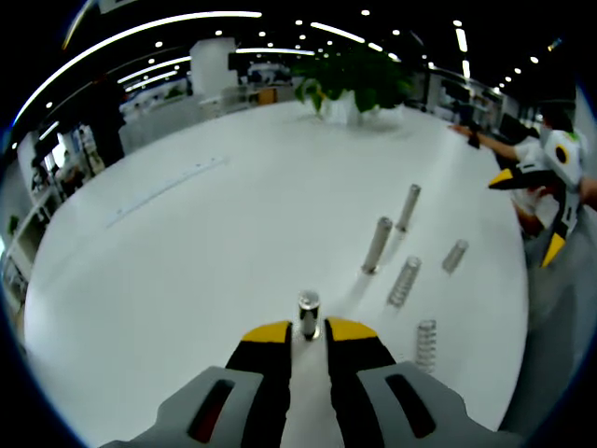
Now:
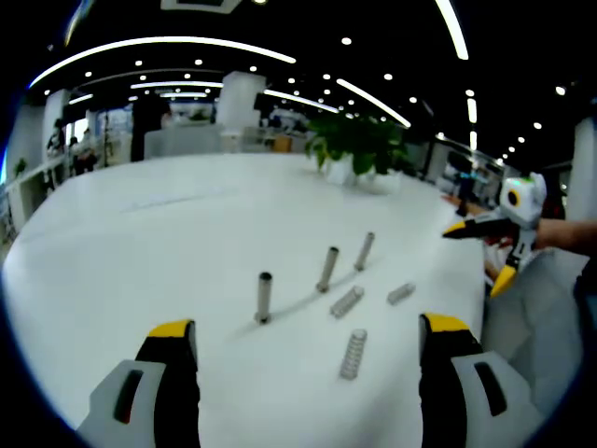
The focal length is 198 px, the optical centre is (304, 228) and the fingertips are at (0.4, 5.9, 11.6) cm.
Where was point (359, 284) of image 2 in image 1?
[412, 253]
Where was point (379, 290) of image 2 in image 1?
[431, 255]
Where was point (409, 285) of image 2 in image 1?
[460, 243]
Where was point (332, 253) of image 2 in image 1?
[383, 226]
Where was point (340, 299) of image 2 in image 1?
[397, 278]
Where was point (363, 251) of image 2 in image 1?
[406, 208]
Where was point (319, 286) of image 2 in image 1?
[366, 266]
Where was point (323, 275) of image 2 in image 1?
[371, 253]
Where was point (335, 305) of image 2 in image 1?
[393, 289]
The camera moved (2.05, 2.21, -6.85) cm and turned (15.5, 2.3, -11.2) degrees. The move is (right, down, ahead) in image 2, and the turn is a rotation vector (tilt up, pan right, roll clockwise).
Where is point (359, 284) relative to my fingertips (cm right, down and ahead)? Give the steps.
In image 1: (412, 253)
Lens distortion: large, but it has little effect on this depth
Without the rotation = (412, 253) rotated by (-15.5, -2.3, 11.2) degrees = (398, 331)
Shift in y = 331 - 284 = 47 px
Pixels from centre = 331 - 228 = 103 px
Depth = (focal length * move down - pixels from centre * move ahead) / shift = (198 * 2.21 - 103 * (-6.85)) / 47 = (437.58 - (-705.55)) / 47 = 1143.13 / 47 = 24.3 cm
Right of the camera: about 7.2 cm
Down from the camera: about 7.2 cm
From the fingertips = (right, down, depth) - fingertips = (7.2, 7.2, 24.3) - (0.4, 5.9, 11.6) = (6.8, 1.3, 12.7) cm
If I closed now, would that point be between the fingertips? no
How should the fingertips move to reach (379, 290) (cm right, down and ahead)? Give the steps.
In image 1: (431, 255)
Lens distortion: large, but it has little effect on this depth
Without the rotation = (431, 255) rotated by (-15.5, -2.3, 11.2) degrees = (418, 337)
Shift in y = 337 - 290 = 47 px
Pixels from centre = 337 - 228 = 109 px
Depth = (focal length * move down - pixels from centre * move ahead) / shift = (198 * 2.21 - 109 * (-6.85)) / 47 = (437.58 - (-746.65)) / 47 = 1184.23 / 47 = 25.2 cm
Right of the camera: about 10.4 cm
Down from the camera: about 8.6 cm
From the fingertips = (right, down, depth) - fingertips = (10.4, 8.6, 25.2) - (0.4, 5.9, 11.6) = (10.0, 2.7, 13.6) cm
If I closed now, would that point be between the fingertips? no
